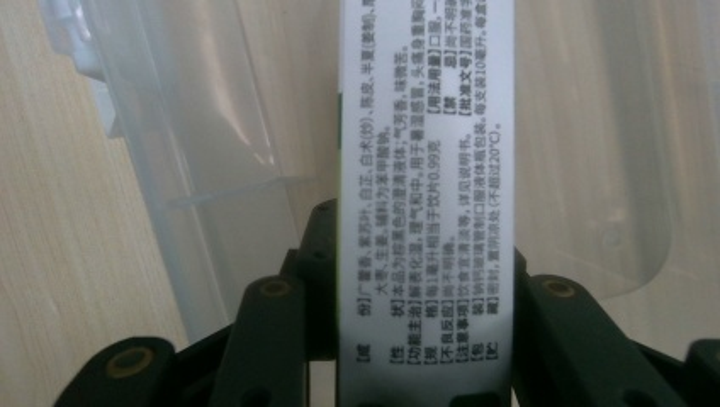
how far apart the box at (425, 170) and the spot at (160, 329)
[inches] Round it. Tell me briefly. -> About 7 in apart.
Which has the larger depth value, the spot at (688, 211) or the box at (425, 170)? Tell me briefly. -> the spot at (688, 211)
Tell me the distance between the camera and the spot at (432, 389). [inches] Round it. Tell me briefly. -> Approximately 3 in.
need distance the spot at (654, 73) to the spot at (714, 216)
[inches] Round it. Tell me briefly. -> Estimated: 3 in.
What's farther from the viewpoint: the spot at (391, 370) or the spot at (714, 216)? Answer in a sentence. -> The more distant is the spot at (714, 216).
how about the spot at (647, 61), is it farther than 20 in from the camera -> No
